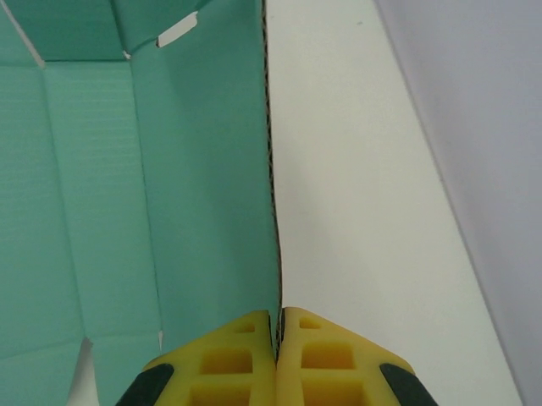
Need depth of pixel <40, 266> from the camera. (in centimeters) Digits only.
13.9

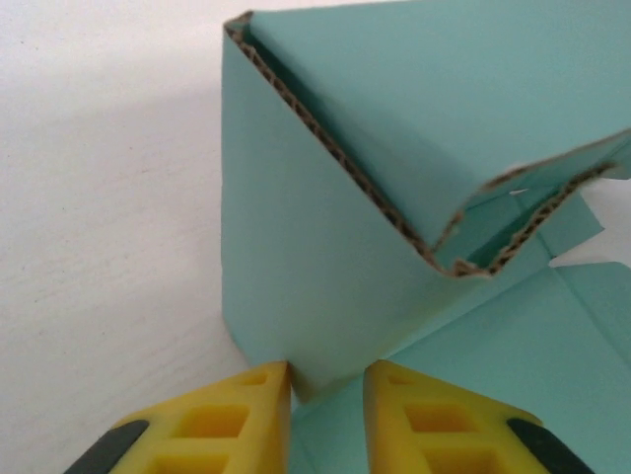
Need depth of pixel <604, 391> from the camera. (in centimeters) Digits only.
16.1

